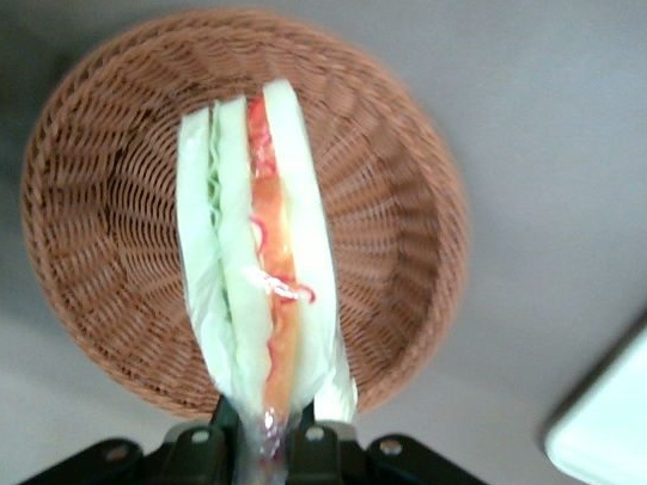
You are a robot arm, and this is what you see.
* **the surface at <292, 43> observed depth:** 0.252 m
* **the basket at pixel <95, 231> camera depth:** 0.345 m
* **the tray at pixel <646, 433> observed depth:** 0.383 m
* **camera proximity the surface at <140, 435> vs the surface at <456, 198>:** the surface at <456, 198>
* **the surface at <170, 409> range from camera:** 0.354 m
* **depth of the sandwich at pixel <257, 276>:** 0.146 m
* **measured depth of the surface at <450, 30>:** 0.292 m
